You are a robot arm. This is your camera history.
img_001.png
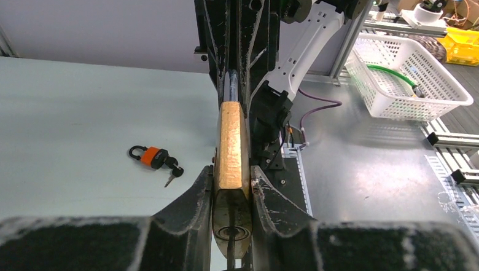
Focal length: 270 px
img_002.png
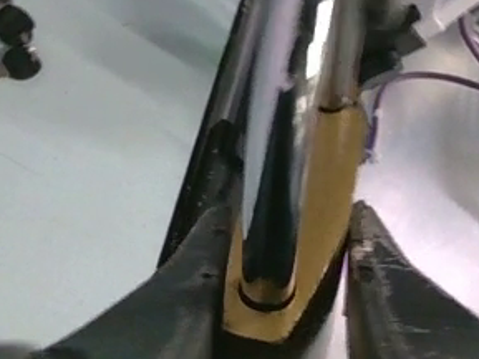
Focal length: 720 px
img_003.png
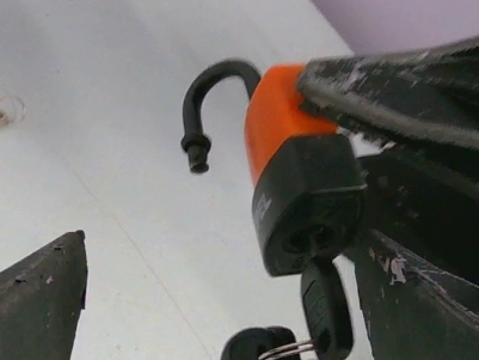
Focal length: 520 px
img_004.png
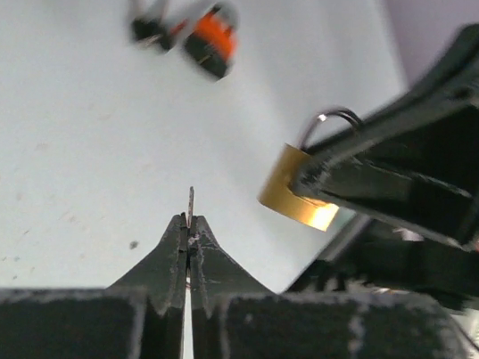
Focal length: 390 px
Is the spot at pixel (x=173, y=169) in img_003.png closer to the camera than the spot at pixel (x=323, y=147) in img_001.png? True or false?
true
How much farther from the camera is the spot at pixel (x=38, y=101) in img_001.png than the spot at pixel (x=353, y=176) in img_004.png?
45.8 cm
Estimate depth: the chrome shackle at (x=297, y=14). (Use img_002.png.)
~8.7 cm
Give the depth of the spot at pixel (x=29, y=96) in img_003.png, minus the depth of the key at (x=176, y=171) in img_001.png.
-13.7 cm
